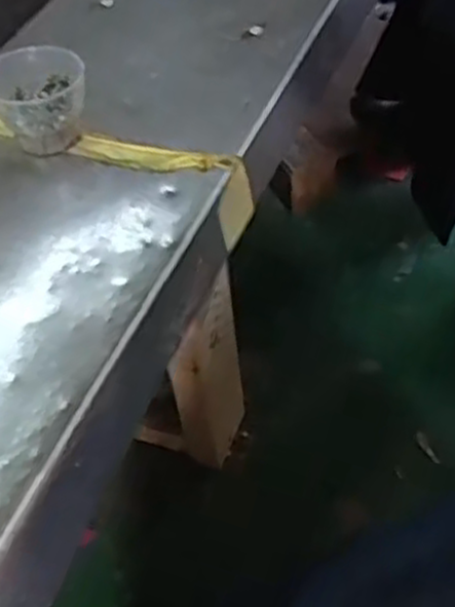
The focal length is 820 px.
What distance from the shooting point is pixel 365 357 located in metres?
1.295

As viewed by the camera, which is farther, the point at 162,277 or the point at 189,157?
the point at 189,157

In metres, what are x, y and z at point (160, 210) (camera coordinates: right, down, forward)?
(-0.041, -0.058, 0.508)

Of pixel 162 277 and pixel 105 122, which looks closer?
pixel 162 277

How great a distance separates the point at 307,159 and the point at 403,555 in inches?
39.74

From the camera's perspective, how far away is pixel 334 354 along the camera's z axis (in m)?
1.297

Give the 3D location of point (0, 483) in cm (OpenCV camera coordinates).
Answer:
(-10.7, 8.5, 40.4)

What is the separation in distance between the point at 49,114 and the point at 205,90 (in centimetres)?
12.1

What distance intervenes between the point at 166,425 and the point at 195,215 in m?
0.633

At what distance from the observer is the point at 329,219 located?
1.437m

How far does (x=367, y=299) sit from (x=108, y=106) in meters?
0.833

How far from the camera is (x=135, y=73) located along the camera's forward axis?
0.606 metres

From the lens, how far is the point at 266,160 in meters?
1.436

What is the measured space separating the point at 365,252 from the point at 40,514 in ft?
3.482

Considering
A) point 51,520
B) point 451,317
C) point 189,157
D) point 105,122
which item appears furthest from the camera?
point 451,317

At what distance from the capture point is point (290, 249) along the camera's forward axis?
1.375 metres

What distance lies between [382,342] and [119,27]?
0.791 m

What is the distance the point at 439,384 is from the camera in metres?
1.264

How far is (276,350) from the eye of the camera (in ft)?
4.206

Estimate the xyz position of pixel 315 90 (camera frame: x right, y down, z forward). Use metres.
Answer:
(0.148, -0.357, 1.358)

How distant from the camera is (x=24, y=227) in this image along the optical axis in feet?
1.680

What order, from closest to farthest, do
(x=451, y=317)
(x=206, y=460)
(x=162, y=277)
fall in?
1. (x=162, y=277)
2. (x=206, y=460)
3. (x=451, y=317)

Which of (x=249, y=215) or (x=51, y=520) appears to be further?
(x=249, y=215)
